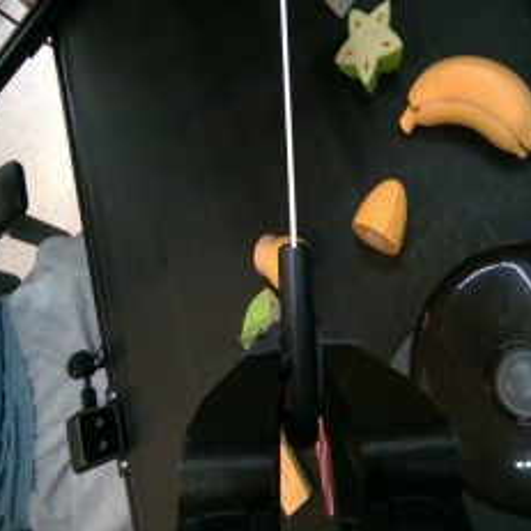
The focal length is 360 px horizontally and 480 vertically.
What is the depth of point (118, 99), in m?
0.42
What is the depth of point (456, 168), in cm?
26.8
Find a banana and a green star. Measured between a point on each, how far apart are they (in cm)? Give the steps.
Banana: pixel (481, 95), depth ~ 23.6 cm
Green star: pixel (373, 47), depth ~ 26.8 cm
Gap across the image ~ 7.5 cm
Depth gap = 26.8 - 23.6 = 3.2 cm
Distance = sqrt(gap across the image**2 + depth gap**2) = sqrt(7.5**2 + 3.2**2) = 8.2 cm
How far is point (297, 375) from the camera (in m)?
0.12
